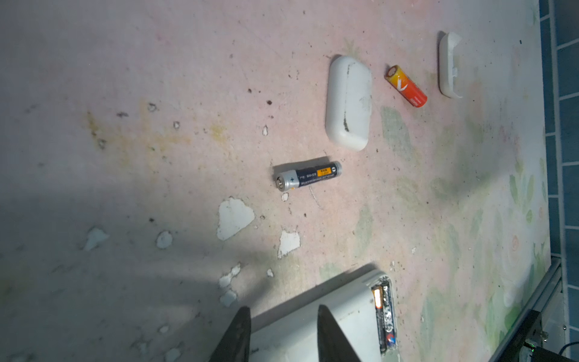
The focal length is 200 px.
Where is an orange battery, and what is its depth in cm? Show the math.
Location: (406, 86)
Edges: (388, 68), (423, 106)
Size in the image = sqrt((423 - 388)^2 + (106 - 68)^2) = 52 px
True size: about 4.4 cm
Distance from the camera = focal length * true size / size in the image = 200 * 4.4 / 52 = 16.9 cm
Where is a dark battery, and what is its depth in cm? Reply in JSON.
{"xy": [309, 175], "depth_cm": 11.5}
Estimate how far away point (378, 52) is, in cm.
15.6
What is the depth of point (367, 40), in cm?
15.1
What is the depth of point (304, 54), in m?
0.124
